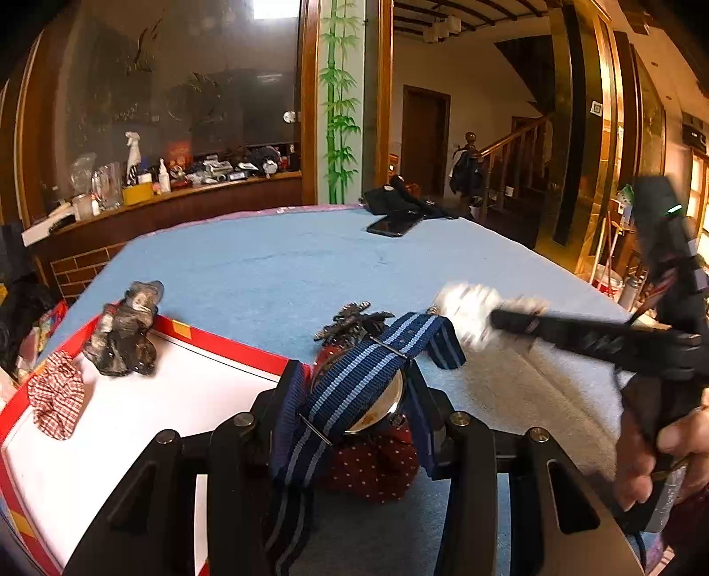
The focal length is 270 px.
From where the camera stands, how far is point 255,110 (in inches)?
29.05

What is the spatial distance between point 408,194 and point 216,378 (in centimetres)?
63.1

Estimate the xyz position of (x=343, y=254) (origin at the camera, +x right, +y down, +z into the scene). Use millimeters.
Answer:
(-15, -69, 439)

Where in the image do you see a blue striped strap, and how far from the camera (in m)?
[355,390], 0.102 m

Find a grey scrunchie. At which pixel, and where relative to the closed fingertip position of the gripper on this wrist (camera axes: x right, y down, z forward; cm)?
(124, 332), offset (-17.9, -0.7, 2.6)

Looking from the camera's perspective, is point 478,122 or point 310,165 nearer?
point 310,165

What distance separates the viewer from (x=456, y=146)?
4109 millimetres

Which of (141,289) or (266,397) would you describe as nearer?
(266,397)

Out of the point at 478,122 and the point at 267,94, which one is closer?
the point at 267,94

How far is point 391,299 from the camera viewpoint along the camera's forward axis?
0.326 meters

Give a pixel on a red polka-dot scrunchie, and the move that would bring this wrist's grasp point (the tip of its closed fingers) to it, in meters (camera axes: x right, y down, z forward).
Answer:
[377, 461], offset (0.014, 0.059, 0.005)

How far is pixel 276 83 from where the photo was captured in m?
0.708

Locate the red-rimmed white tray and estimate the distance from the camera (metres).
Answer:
(146, 412), 0.156 metres

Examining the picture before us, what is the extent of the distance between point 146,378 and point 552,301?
0.508 metres

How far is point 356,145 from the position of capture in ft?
3.041

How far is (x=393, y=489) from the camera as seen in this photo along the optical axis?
128 mm

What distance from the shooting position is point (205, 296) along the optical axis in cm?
31.7

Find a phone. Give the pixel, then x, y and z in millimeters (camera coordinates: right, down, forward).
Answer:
[395,224], at (91, -157, 568)

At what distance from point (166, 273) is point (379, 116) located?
792mm

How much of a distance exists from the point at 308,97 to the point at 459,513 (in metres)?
0.923

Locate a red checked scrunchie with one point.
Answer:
(56, 395)

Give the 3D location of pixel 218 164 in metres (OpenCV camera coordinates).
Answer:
(-0.429, -0.425, 0.719)

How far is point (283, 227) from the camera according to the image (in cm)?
55.0
